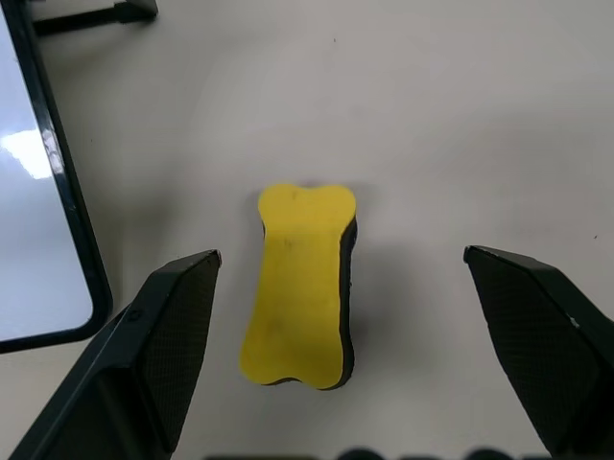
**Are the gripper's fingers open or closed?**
Open

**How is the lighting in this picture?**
The lighting is rather dim and soft, with a bright reflection on the glossy panel at the left.

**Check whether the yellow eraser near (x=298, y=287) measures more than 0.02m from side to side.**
yes

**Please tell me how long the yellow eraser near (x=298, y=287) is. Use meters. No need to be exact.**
roughly 0.07m

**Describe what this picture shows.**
A yellow and black bone-shaped eraser lies on a pale surface between two dark gripper fingers, with part of a black-framed white panel at the left.

